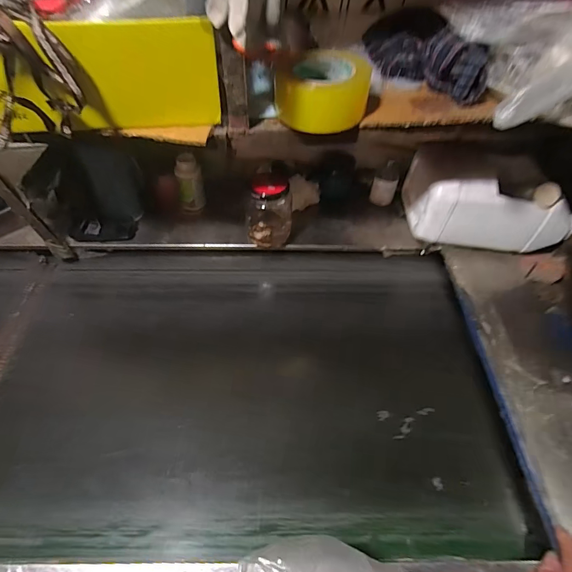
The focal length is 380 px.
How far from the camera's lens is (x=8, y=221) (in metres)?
0.775

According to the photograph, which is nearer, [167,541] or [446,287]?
[167,541]

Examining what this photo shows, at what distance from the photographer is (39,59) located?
1.272ft

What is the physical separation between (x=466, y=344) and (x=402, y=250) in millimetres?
213

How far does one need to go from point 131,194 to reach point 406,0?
571 mm

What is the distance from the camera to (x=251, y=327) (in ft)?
2.194

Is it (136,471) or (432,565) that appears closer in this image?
(432,565)

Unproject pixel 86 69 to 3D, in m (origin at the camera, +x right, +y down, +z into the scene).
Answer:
(-0.225, -0.244, 0.433)

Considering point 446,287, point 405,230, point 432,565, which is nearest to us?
point 432,565

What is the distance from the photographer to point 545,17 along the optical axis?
1.490 ft

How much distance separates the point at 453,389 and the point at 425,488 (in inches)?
5.80

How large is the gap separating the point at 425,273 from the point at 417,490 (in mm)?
370

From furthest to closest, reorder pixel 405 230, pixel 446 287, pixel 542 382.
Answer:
pixel 405 230 > pixel 446 287 > pixel 542 382

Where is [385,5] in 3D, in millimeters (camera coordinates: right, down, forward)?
(156, -438, 598)

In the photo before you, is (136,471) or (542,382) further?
(542,382)

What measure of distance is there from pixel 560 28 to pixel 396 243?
0.374 metres

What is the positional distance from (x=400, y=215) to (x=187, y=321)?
0.471 m

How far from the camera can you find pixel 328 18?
2.006ft

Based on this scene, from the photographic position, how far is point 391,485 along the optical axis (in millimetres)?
492

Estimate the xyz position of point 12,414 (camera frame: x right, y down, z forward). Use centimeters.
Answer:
(-38.8, 18.3, 54.5)

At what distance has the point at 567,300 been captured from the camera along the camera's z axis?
72.8 cm

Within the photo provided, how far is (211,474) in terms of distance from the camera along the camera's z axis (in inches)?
19.01

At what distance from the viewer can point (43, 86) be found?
1.341 feet
